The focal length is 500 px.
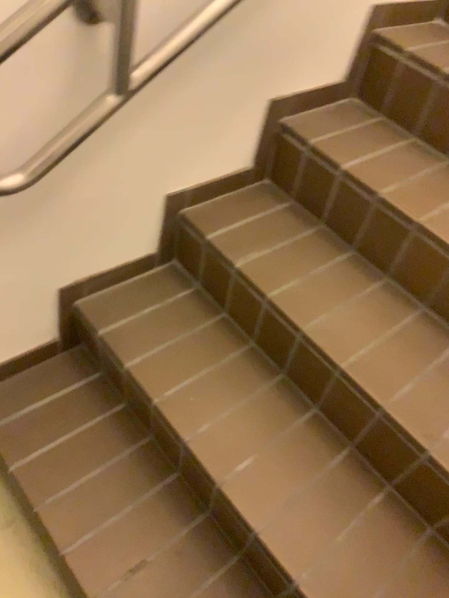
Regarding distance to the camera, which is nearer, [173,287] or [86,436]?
[86,436]

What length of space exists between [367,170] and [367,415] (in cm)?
55

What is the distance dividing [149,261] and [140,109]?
422 millimetres

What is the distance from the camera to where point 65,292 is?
3.77 feet

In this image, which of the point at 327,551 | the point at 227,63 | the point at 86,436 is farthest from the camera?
the point at 86,436

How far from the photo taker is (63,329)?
4.00 ft

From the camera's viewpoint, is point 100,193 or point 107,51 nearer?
point 107,51

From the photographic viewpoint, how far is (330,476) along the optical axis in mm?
1020

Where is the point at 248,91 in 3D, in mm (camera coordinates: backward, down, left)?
(-1094, -439, -53)

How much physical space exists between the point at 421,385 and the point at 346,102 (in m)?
0.77

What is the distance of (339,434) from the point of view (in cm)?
107

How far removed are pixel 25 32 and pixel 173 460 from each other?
0.87 metres

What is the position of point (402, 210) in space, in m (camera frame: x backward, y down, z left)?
(-1.10, -0.18, -0.39)

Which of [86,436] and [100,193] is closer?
[100,193]

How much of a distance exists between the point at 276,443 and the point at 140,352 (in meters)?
0.36

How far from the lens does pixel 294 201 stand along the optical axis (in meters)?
1.30

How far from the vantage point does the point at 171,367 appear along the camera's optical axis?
1.12 m

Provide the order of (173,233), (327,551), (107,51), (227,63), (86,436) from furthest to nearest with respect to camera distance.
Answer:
(173,233) → (86,436) → (227,63) → (327,551) → (107,51)

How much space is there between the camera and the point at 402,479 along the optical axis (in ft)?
3.21

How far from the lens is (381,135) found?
129 cm

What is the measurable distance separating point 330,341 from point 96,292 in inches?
22.2

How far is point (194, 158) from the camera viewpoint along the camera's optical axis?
112cm

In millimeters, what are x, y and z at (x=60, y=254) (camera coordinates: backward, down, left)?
(-1050, -80, 340)
